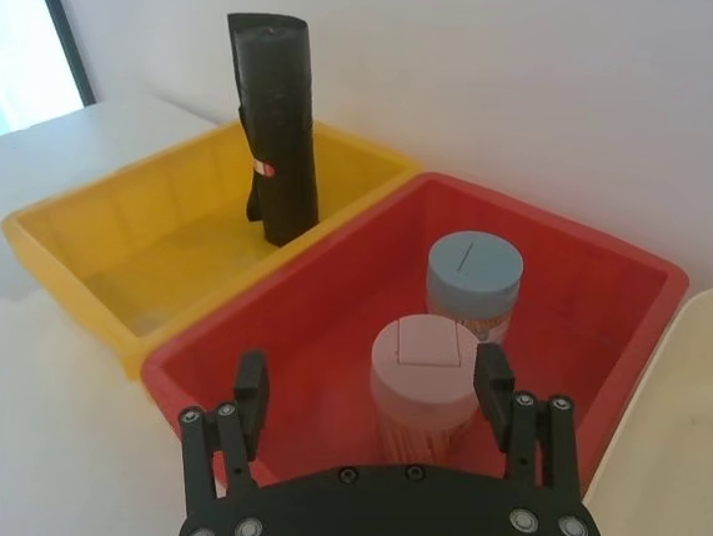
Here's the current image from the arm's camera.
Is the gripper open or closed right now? It is open.
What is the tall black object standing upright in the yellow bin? It looks like a roll of black plastic bags.
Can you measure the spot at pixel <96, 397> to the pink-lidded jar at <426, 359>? 21.3 cm.
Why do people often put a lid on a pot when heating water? A lid keeps heat and steam in, so the water boils sooner.
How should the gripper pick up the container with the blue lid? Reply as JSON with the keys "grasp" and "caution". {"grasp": "Close the fingers around opposite sides of the round body and lift straight up", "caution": "Keep it upright and avoid knocking the container next to it"}
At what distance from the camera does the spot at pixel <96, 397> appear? 29.7 cm.
